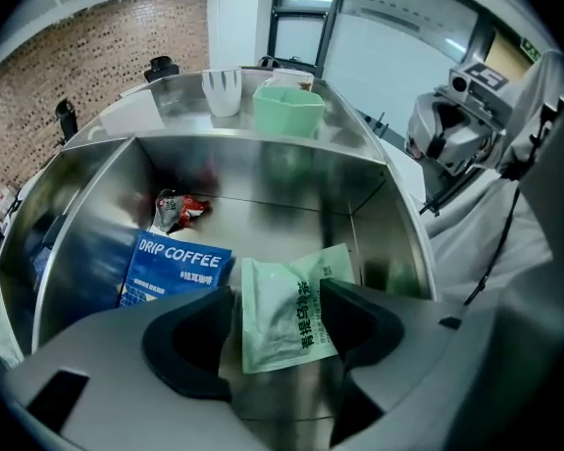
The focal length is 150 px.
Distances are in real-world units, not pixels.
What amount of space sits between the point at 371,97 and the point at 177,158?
2.51m

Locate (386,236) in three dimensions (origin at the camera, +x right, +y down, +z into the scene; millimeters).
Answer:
(85, 10, 108)

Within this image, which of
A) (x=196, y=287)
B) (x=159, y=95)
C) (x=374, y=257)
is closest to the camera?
(x=196, y=287)

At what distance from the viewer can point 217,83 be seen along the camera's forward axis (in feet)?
0.60

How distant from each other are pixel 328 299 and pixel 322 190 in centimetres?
9.5

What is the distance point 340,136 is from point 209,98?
0.26m

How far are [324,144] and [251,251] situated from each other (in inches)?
4.34

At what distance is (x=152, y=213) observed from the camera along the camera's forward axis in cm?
12.7

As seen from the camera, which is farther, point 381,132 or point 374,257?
point 381,132

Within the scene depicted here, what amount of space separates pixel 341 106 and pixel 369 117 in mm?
2304

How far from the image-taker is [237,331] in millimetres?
107

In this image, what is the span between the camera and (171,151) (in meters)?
0.10

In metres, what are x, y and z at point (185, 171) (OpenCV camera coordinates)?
(-0.093, -0.052, 0.121)

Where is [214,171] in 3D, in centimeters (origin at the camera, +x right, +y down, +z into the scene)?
(-6.1, -4.9, 12.1)

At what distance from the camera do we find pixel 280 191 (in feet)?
0.46

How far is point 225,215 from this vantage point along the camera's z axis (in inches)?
5.82

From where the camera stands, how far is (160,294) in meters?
0.09

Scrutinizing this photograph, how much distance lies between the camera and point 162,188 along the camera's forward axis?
13.3 cm

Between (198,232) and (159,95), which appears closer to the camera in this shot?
(198,232)

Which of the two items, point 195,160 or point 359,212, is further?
point 359,212

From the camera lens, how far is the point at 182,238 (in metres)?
0.13

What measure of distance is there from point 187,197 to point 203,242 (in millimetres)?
48

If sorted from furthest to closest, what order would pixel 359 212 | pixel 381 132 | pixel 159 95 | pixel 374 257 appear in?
1. pixel 381 132
2. pixel 159 95
3. pixel 359 212
4. pixel 374 257
